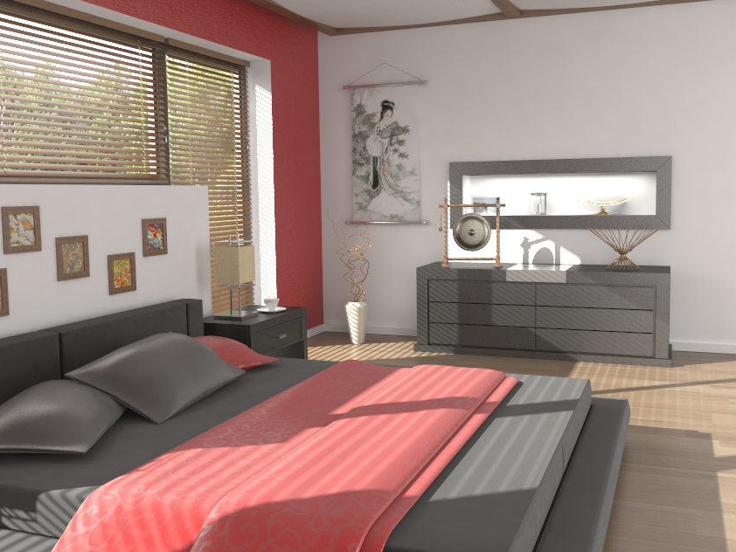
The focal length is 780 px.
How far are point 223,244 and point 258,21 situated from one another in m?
1.57

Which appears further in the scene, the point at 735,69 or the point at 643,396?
the point at 735,69

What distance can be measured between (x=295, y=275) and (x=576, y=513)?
3930 millimetres

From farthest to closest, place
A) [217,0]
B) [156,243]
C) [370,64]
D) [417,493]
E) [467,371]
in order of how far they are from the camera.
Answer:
[370,64], [217,0], [156,243], [467,371], [417,493]

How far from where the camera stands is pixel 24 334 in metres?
3.25

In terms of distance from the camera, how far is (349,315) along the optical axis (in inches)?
230

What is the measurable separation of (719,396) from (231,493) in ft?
10.4

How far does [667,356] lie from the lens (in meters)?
4.97

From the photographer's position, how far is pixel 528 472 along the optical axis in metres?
2.30

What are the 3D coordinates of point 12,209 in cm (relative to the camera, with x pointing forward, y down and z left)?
(331, -28, 151)

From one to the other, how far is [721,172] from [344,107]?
112 inches

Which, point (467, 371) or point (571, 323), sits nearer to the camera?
point (467, 371)

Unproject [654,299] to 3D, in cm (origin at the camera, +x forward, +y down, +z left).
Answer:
(498, 15, -185)

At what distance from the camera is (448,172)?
595 centimetres

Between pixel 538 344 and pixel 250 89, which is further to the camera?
pixel 250 89

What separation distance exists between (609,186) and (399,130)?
1.66 meters

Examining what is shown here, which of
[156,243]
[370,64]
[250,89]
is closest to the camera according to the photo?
[156,243]

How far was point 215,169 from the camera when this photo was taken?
522 cm

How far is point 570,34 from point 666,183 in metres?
1.27

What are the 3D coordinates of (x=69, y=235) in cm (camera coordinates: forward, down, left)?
(363, -19, 139)

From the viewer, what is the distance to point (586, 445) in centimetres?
291

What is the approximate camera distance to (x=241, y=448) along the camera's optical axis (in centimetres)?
248

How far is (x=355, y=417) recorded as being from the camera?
2.71 meters
